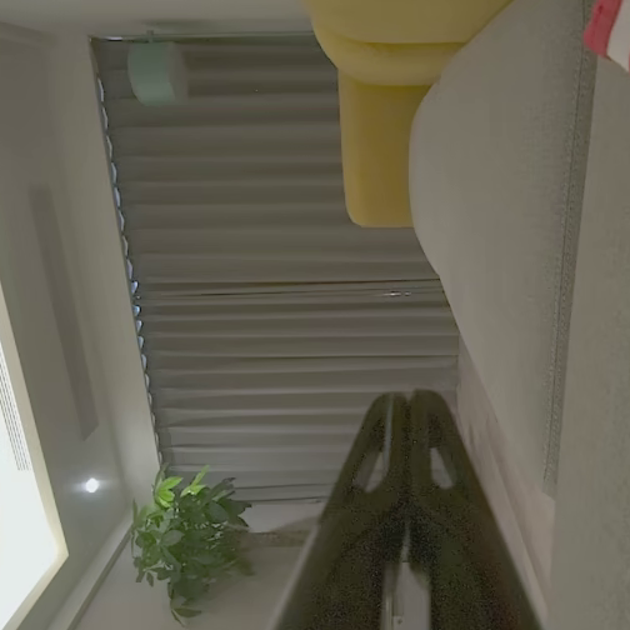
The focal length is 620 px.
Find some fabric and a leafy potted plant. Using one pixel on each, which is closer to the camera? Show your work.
Fabric: pixel (504, 114), depth ≈ 66.9 cm
Leafy potted plant: pixel (186, 533), depth ≈ 336.3 cm
Compare the depths: 66.9 < 336.3
Closer to the camera: fabric
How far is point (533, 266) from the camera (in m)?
0.615
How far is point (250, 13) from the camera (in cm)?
277.7
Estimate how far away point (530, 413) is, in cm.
66.5
